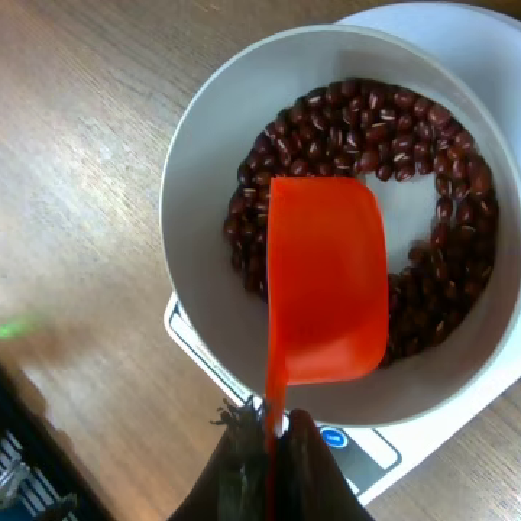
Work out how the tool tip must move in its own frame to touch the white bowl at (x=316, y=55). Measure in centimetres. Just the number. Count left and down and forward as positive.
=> (-1.0, -6.8, 8.1)
